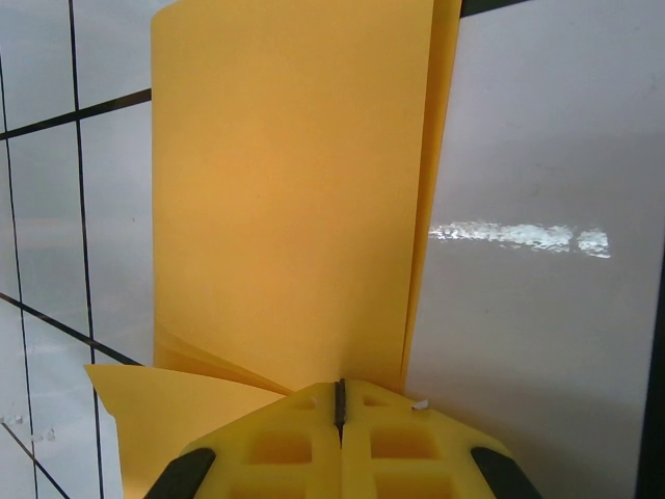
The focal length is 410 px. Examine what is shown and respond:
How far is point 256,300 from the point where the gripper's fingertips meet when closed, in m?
0.036

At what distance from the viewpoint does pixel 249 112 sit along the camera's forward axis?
106 millimetres

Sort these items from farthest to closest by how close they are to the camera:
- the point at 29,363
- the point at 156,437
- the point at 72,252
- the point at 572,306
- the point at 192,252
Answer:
the point at 29,363 > the point at 72,252 > the point at 156,437 > the point at 192,252 > the point at 572,306

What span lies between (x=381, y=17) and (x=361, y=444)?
7.8cm

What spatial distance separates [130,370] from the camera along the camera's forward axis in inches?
6.08

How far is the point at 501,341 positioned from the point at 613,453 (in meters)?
0.023

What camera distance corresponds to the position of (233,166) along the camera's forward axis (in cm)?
11.2

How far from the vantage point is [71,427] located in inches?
8.36

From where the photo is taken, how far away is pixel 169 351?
142 mm

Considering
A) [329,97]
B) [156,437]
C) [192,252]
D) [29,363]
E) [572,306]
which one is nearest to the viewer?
[572,306]

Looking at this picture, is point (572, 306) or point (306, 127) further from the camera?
point (306, 127)

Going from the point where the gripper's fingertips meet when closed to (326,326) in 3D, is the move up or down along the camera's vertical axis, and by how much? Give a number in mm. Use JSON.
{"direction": "up", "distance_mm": 17}

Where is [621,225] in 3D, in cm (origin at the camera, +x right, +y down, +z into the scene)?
(4.3, -0.4, 6.0)

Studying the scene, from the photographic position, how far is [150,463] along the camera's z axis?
0.154m

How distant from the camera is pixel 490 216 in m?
0.072

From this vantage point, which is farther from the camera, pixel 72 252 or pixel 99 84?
pixel 72 252

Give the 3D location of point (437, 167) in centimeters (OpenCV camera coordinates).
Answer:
(2.0, -1.6, 7.7)

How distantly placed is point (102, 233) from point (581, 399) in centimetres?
17.2

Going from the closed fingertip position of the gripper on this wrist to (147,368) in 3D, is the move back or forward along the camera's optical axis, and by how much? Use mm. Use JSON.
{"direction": "forward", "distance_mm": 55}

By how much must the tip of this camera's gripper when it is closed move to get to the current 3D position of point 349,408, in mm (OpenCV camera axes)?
(1, -6, -17)

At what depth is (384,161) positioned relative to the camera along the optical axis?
83 mm

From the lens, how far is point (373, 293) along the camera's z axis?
8.8cm

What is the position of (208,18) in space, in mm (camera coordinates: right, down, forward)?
(-34, -65, 112)

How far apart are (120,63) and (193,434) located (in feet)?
0.432

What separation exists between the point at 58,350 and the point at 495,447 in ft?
0.745

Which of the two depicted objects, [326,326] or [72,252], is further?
[72,252]

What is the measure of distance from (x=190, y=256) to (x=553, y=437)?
106mm
